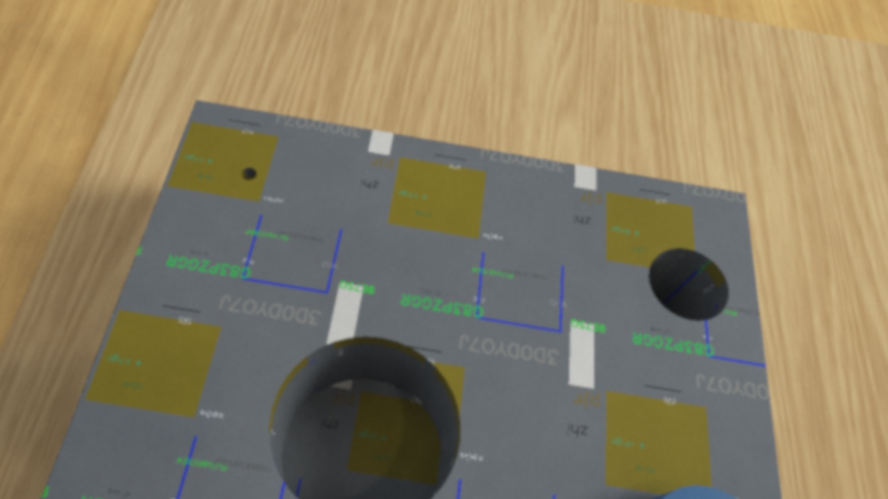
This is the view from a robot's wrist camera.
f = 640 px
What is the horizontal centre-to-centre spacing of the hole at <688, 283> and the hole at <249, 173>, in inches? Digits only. 6
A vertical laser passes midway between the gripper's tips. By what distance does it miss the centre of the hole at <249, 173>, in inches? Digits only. 5
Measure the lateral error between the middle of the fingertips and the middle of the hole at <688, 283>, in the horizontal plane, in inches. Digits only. 5
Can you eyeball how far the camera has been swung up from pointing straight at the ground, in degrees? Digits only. 31
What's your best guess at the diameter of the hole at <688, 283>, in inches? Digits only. 1
